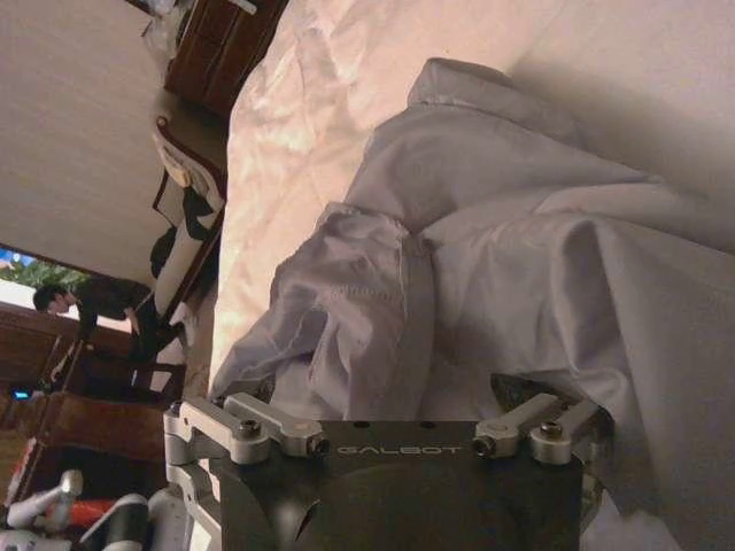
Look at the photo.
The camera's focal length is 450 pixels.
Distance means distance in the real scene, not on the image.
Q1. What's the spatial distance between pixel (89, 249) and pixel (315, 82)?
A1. approx. 4.09 metres

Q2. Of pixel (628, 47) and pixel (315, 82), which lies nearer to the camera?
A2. pixel (628, 47)

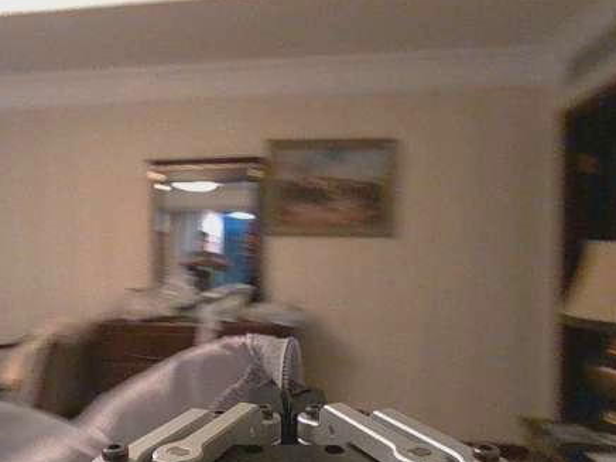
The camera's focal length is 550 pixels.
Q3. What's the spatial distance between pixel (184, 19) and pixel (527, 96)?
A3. approx. 2.12 metres

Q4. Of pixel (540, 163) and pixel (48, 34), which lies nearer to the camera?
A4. pixel (48, 34)

